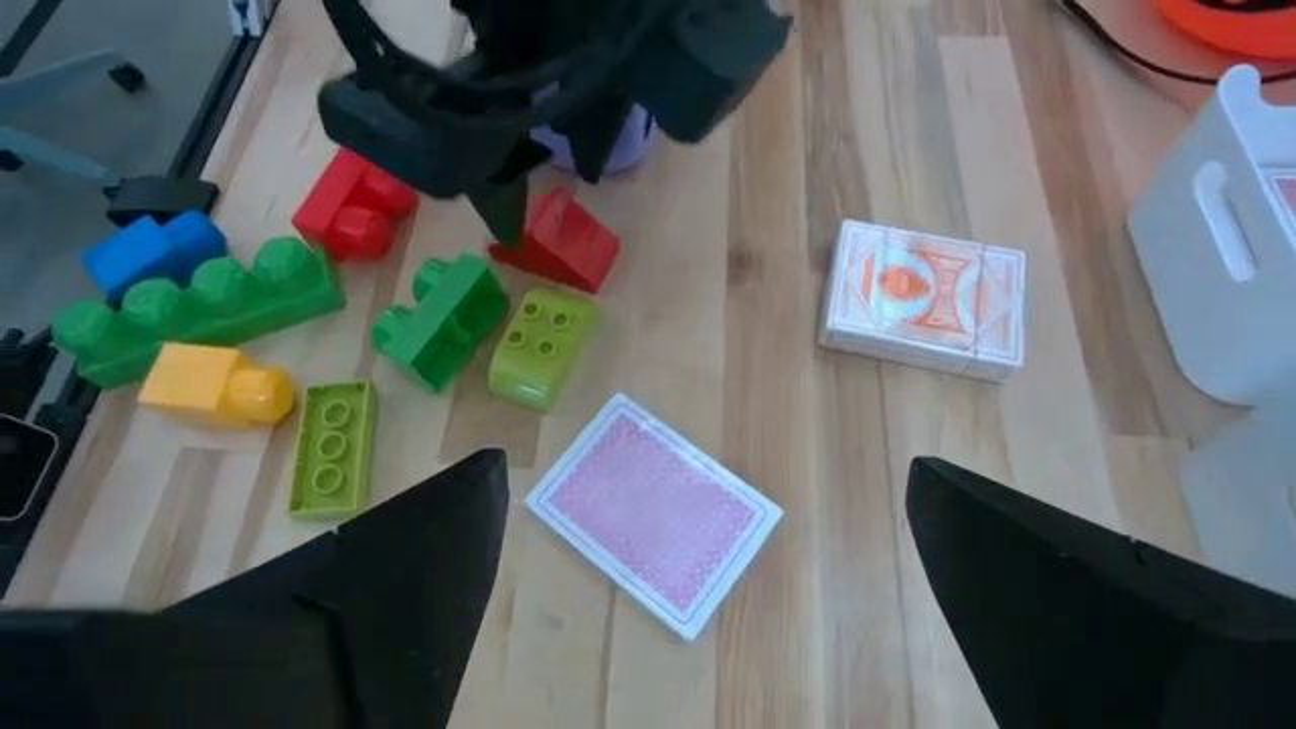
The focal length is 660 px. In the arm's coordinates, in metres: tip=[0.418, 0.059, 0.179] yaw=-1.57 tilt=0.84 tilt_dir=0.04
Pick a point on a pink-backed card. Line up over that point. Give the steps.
Pink-backed card: pixel (653, 513)
Where the gripper would land: (693, 613)
Error right in the image ≈ -0.016 m
Error up in the image ≈ 0.040 m
Image right, in the arm's axes = (cos(yaw), sin(yaw)) = (cos(-1.57), sin(-1.57)) = (0.001, -1.000)
Image up, in the arm's axes = (-sin(yaw), cos(yaw)) = (1.000, 0.001)
Move = error right * image right + error up * image up = -0.016 * (0.001, -1.000) + 0.040 * (1.000, 0.001) = (0.040, 0.016) m
New position = tip + move = (0.418, 0.059) + (0.040, 0.016) = (0.458, 0.075) m
Length of the move = sqrt(0.040^2 + 0.016^2) = 0.043 m
Lined up to begin with (within 0.02 m)? 0.043 >= 0.02, so no
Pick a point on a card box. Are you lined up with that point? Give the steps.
Card box: pixel (926, 302)
Where the gripper would land: (693, 613)
Error right in the image ≈ 0.117 m
Error up in the image ≈ 0.141 m
Image right, in the arm's axes = (cos(yaw), sin(yaw)) = (cos(-1.57), sin(-1.57)) = (0.001, -1.000)
Image up, in the arm's axes = (-sin(yaw), cos(yaw)) = (1.000, 0.001)
Move = error right * image right + error up * image up = 0.117 * (0.001, -1.000) + 0.141 * (1.000, 0.001) = (0.141, -0.117) m
New position = tip + move = (0.418, 0.059) + (0.141, -0.117) = (0.559, -0.058) m
Length of the move = sqrt(0.141^2 + (-0.117)^2) = 0.183 m
Lined up (within 0.02 m)? 0.183 >= 0.02, so no
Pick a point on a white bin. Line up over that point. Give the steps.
White bin: pixel (1236, 225)
Where the gripper would land: (693, 613)
Error right in the image ≈ 0.236 m
Error up in the image ≈ 0.149 m
Image right, in the arm's axes = (cos(yaw), sin(yaw)) = (cos(-1.57), sin(-1.57)) = (0.001, -1.000)
Image up, in the arm's axes = (-sin(yaw), cos(yaw)) = (1.000, 0.001)
Move = error right * image right + error up * image up = 0.236 * (0.001, -1.000) + 0.149 * (1.000, 0.001) = (0.149, -0.236) m
New position = tip + move = (0.418, 0.059) + (0.149, -0.236) = (0.567, -0.177) m
Length of the move = sqrt(0.149^2 + (-0.236)^2) = 0.279 m
Lined up to begin with (within 0.02 m)? 0.279 >= 0.02, so no
